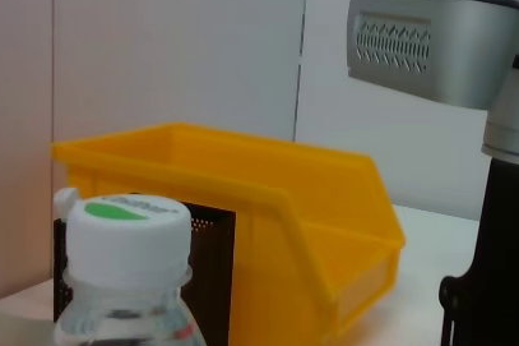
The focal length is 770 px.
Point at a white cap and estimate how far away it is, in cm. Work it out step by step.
Position in the image: (126, 240)
Edges: (67, 236), (189, 246)
Apparent size = √((189 − 67)² + (246 − 236)²) = 122 px
Physical size ≈ 3.1 cm
Distance = focal length × physical size ÷ apparent size = 770 × 3.1 ÷ 122 = 19.6 cm
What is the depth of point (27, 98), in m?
0.57
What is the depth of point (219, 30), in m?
0.78
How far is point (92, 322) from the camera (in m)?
0.20
